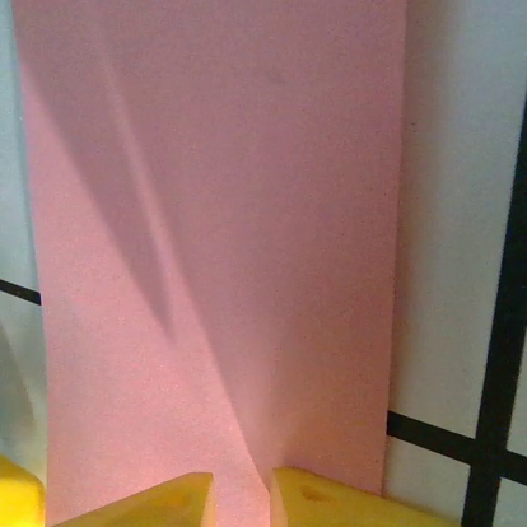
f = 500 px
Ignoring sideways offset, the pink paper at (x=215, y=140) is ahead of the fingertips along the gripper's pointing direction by 0.024 m.
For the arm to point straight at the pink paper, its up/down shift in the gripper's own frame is 0.060 m up.
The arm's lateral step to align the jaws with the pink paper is 0.005 m to the left.
